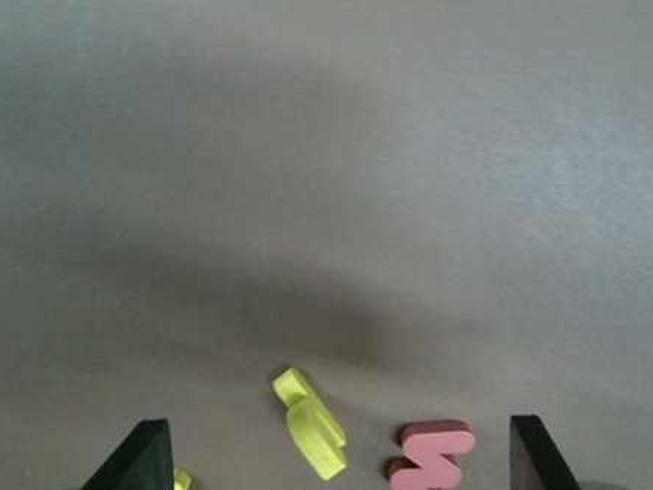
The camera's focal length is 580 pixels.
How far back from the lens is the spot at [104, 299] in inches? 8.0 in
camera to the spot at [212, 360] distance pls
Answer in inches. 8.2 in
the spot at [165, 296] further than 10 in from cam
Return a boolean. false
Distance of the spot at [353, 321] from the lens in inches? 8.0 in
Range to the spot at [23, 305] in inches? 8.1 in
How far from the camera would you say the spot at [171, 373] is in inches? 8.2 in
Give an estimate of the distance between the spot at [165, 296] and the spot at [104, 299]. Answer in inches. 0.8 in
